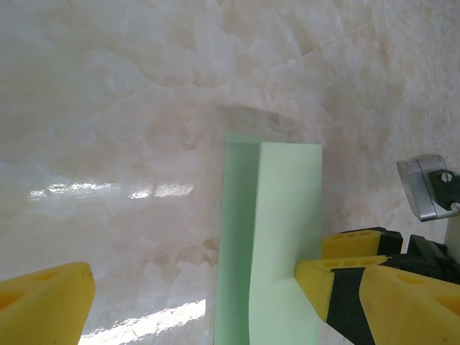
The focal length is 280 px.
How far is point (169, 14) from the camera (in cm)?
18.1
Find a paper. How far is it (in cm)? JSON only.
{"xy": [274, 179], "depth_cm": 19.8}
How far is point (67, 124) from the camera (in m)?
0.147
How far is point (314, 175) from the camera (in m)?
0.218
